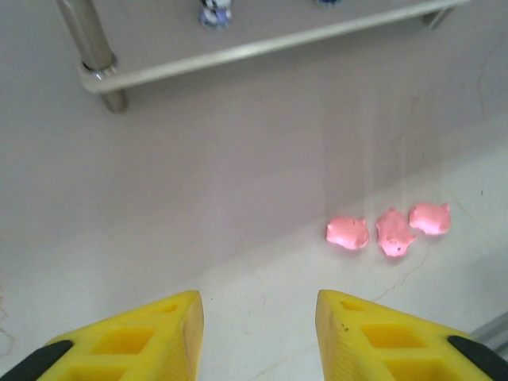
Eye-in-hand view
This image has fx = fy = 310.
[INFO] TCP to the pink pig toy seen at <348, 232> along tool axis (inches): 7.4
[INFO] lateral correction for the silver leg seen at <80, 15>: left
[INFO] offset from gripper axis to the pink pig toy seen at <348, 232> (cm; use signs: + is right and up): (+8.9, -9.7)
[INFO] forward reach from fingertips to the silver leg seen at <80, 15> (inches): 7.0
